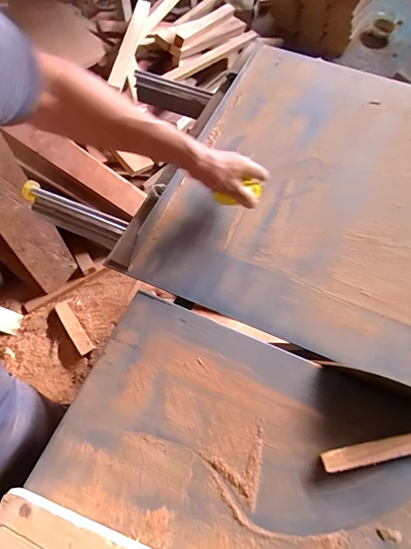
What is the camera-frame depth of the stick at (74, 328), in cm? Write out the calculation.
Edges: (58, 302), (88, 353)
Physical span parallel to the image plane ≈ 21.4 cm
Apparent span = sqrt((88 - 58)^2 + (353 - 302)^2) = 59 px
Focal length ≈ 350 px
Distance from the camera = focal length * physical span / apparent span = 350 * 21.4 / 59 = 126.9 cm
